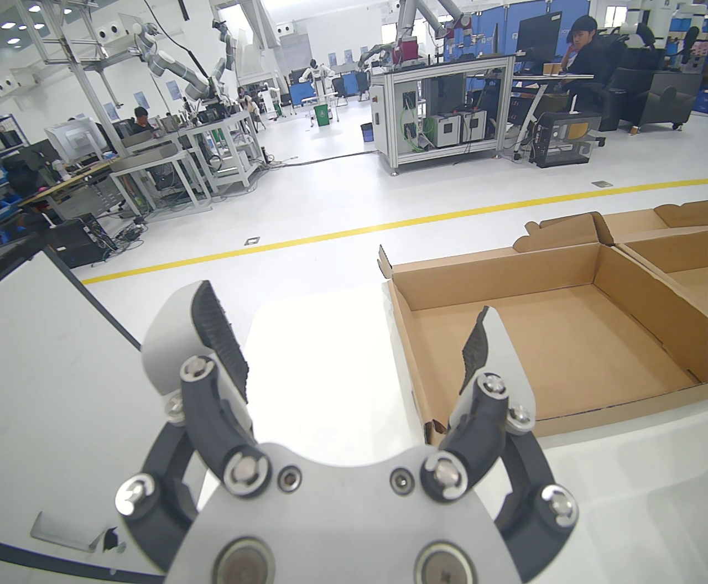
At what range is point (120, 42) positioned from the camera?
119.90 inches

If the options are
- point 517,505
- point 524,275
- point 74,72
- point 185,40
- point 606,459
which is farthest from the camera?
point 185,40

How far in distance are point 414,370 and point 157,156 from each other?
3897 millimetres

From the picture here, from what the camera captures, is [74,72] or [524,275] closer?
[524,275]

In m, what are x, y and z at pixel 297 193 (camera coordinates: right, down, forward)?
(-0.535, -1.162, 2.998)

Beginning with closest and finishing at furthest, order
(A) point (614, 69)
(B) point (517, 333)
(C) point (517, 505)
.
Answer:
(C) point (517, 505) < (B) point (517, 333) < (A) point (614, 69)

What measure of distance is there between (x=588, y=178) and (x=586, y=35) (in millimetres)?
1513

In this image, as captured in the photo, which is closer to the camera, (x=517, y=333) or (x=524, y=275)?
(x=517, y=333)

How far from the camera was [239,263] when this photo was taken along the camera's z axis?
204.5cm

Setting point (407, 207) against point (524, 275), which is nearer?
point (524, 275)

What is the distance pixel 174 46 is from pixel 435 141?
3.789m

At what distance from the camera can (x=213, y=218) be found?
291.0 cm

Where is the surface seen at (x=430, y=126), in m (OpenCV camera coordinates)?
(0.938, -1.855, 2.831)

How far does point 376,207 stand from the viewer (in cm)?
236.8

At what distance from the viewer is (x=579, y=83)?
240.7cm

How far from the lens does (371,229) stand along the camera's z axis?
209.9cm

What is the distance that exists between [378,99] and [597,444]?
332.9 centimetres

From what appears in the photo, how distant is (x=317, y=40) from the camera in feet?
15.882

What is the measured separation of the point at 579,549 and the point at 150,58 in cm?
417.2

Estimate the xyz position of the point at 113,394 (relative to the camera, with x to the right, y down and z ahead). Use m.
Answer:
(-0.430, 0.184, 0.467)

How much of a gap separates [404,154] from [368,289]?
290.9cm

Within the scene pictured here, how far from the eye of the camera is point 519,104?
8.623 feet

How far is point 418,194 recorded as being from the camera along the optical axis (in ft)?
7.908
